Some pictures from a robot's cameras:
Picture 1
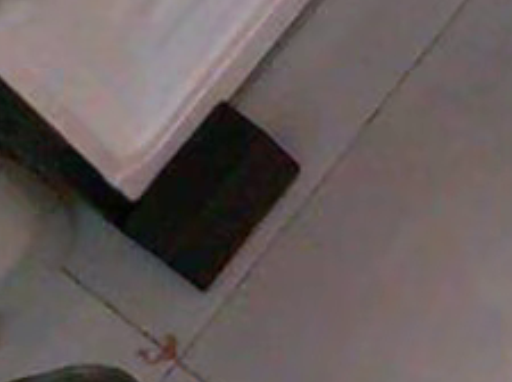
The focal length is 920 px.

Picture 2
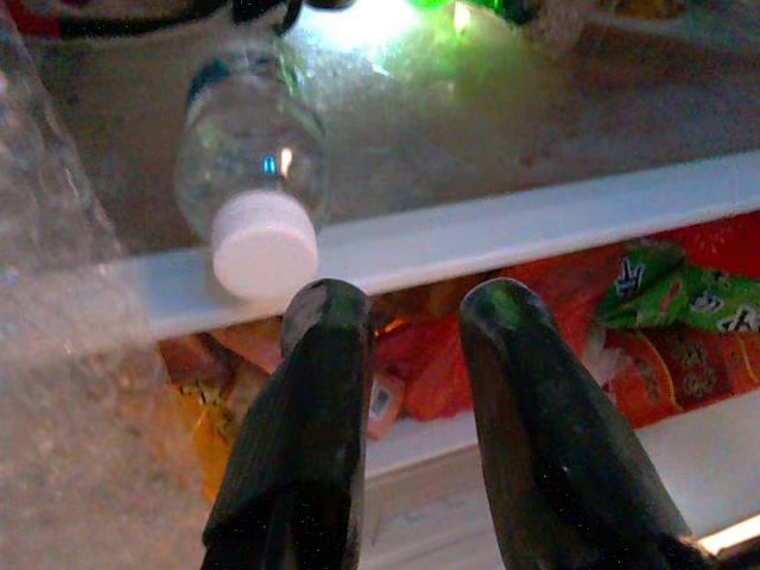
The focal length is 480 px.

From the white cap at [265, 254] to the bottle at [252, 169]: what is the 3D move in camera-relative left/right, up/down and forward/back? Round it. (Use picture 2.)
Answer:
Left: 1 cm; up: 3 cm; forward: 2 cm
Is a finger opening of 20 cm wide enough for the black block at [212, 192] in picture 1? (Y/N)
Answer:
Y
